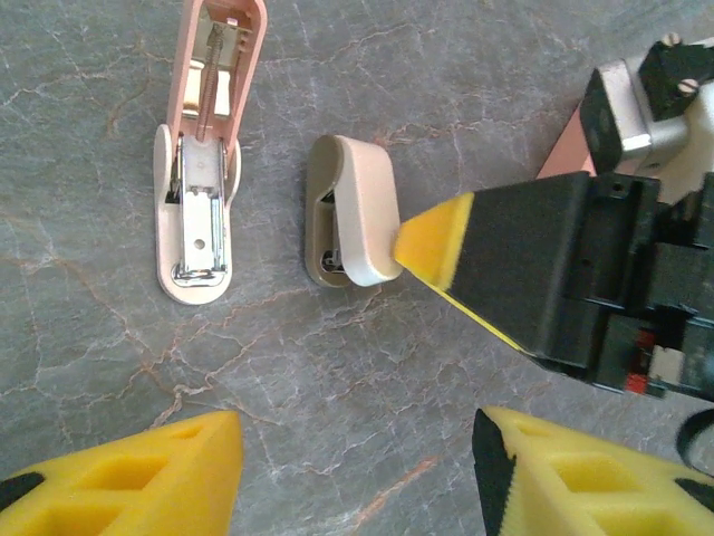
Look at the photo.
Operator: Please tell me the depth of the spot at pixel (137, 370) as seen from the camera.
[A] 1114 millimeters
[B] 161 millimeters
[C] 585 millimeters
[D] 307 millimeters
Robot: [B]
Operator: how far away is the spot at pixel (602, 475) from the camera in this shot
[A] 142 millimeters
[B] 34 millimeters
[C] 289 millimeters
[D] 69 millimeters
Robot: [D]
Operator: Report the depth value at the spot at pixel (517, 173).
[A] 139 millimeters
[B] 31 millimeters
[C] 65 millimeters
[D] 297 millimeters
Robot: [D]
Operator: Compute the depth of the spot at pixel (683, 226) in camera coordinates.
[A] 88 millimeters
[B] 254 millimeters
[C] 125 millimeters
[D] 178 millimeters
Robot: [C]
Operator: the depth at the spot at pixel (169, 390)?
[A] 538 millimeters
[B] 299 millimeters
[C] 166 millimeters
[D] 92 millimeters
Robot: [C]
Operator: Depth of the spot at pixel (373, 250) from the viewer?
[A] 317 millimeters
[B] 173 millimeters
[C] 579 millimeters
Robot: [B]
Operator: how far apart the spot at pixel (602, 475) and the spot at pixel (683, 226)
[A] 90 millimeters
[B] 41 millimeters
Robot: [A]
